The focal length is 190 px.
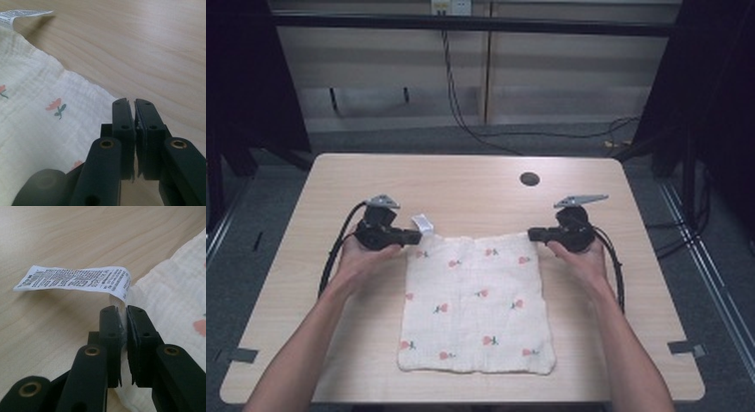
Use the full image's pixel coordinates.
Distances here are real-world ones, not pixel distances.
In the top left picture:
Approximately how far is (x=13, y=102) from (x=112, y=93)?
0.360 ft

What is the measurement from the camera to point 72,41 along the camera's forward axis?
0.787 ft

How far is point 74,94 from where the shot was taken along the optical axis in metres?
0.19

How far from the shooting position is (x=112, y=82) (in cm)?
18.4

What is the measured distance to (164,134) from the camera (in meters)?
0.07

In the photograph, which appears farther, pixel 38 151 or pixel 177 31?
pixel 177 31

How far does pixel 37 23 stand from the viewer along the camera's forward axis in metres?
0.29

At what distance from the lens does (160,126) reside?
0.250ft

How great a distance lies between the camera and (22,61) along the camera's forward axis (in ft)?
0.80

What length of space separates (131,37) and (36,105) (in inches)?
5.11

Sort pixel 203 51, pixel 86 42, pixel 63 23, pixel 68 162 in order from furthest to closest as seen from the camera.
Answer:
pixel 63 23, pixel 86 42, pixel 203 51, pixel 68 162

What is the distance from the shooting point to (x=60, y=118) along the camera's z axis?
177 mm

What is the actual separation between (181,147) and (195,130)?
8.2cm

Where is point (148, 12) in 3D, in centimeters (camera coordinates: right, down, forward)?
(5.9, -11.5, 23.3)

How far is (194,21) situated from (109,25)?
0.333 ft

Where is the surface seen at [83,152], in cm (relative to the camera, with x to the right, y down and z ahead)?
(-1.5, 4.0, 15.1)

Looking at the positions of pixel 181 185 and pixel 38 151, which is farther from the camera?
pixel 38 151
